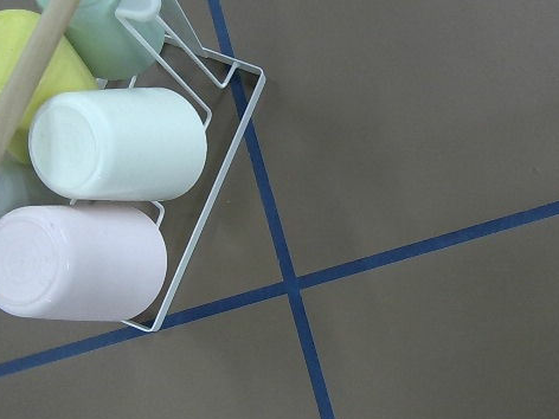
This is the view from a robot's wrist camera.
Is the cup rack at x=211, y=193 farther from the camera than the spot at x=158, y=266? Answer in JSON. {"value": true}
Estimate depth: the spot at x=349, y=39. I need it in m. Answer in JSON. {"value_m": 0.460}
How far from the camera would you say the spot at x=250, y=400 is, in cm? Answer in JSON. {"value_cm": 41.5}
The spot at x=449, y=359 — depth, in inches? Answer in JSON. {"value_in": 15.7}
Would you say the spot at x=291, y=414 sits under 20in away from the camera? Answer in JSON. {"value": true}
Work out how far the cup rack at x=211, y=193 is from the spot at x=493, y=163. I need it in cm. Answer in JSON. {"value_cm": 22.4}
